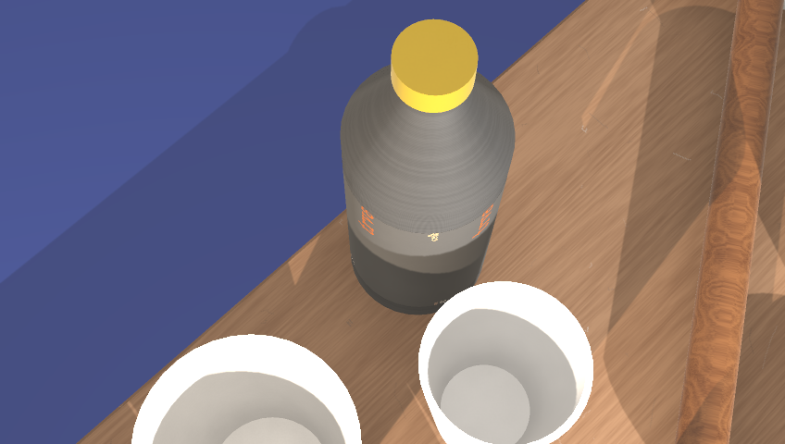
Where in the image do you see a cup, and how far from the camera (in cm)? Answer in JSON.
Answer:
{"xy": [504, 366], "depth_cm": 52.3}

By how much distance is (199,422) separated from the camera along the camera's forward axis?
0.476 metres

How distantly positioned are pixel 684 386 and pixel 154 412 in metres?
0.253

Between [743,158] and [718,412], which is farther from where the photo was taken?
[743,158]

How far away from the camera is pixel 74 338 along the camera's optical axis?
3.983ft

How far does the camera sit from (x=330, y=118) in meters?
1.316

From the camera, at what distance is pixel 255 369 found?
0.460 m

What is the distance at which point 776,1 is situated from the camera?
1.905ft

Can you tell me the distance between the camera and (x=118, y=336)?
1.215 m

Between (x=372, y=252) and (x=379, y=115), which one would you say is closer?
(x=379, y=115)

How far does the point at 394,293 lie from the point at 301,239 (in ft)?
2.477

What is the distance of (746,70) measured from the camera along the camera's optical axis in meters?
0.565

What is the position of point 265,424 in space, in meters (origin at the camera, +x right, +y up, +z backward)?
(-0.062, -0.099, -0.516)

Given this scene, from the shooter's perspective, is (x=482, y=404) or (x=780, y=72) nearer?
(x=482, y=404)

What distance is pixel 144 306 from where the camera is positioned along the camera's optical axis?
4.029 feet

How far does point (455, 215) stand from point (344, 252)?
14.8cm

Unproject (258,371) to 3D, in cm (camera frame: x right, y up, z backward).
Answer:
(-5.9, -6.5, -46.3)

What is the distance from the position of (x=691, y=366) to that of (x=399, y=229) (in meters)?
0.178
